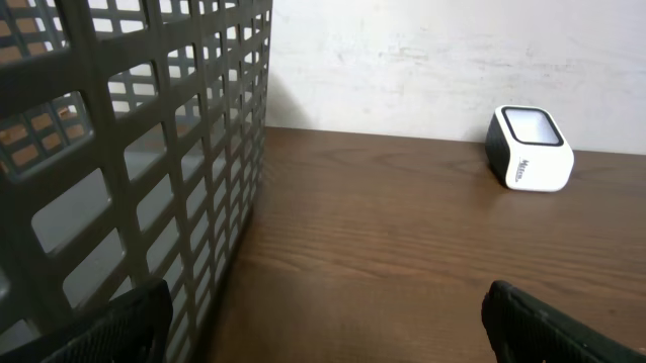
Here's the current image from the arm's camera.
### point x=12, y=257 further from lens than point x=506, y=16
no

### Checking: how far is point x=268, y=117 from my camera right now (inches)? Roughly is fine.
24 inches

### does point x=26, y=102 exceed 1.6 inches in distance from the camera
yes

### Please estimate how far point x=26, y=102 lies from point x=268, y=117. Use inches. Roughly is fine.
22 inches

